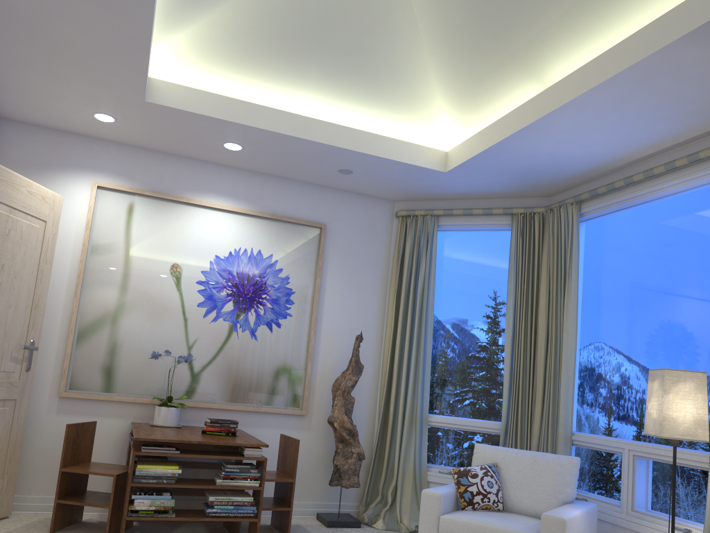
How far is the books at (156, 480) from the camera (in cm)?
340.5
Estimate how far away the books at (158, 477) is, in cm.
340.8
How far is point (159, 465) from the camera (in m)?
3.416
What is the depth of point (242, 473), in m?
3.580
